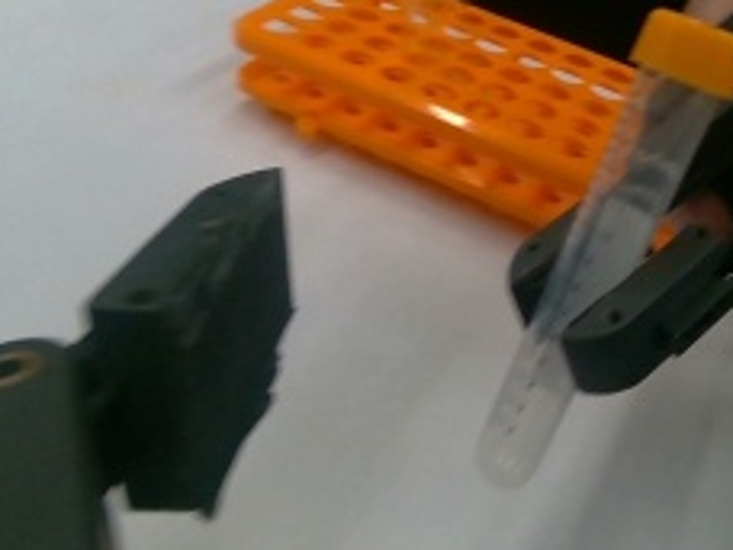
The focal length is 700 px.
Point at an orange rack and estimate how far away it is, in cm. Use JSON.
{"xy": [467, 98], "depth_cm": 32.8}
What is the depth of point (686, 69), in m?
0.129
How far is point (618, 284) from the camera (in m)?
0.143
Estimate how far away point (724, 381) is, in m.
0.286
